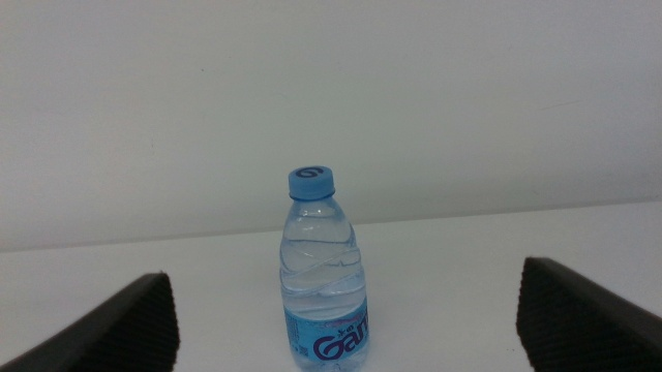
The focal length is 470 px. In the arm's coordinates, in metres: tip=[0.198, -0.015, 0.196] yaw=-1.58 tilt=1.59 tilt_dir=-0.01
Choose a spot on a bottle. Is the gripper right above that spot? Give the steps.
Bottle: pixel (323, 271)
Going straight down, the gripper lands: below the image
Offset right in the image ≈ -0.016 m
Offset up in the image ≈ 0.181 m
Image right, in the arm's axes = (cos(yaw), sin(yaw)) = (cos(-1.58), sin(-1.58)) = (-0.009, -1.000)
Image up, in the arm's axes = (-sin(yaw), cos(yaw)) = (1.000, -0.009)
Move = offset right * image right + offset up * image up = -0.016 * (-0.009, -1.000) + 0.181 * (1.000, -0.009) = (0.181, 0.014) m
New position = tip + move = (0.198, -0.015) + (0.181, 0.014) = (0.379, -0.001) m
Length of the move = sqrt(0.181^2 + 0.014^2) = 0.182 m
Lined up (within 0.02 m)? 0.182 >= 0.02, so no
